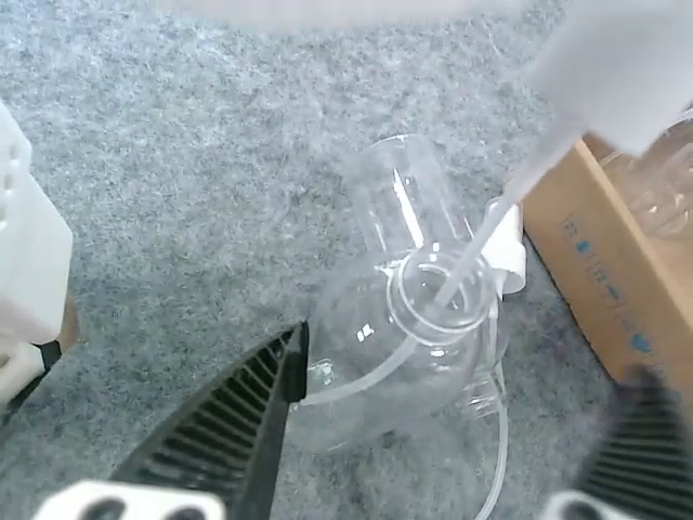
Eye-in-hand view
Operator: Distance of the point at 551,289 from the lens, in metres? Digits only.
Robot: 0.234
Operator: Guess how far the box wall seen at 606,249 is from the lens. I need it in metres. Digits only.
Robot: 0.197
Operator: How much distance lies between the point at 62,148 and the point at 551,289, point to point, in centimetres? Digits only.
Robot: 22.9
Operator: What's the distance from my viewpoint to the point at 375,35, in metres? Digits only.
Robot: 0.279
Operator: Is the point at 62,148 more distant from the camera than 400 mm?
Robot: no
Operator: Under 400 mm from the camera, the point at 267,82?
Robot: yes
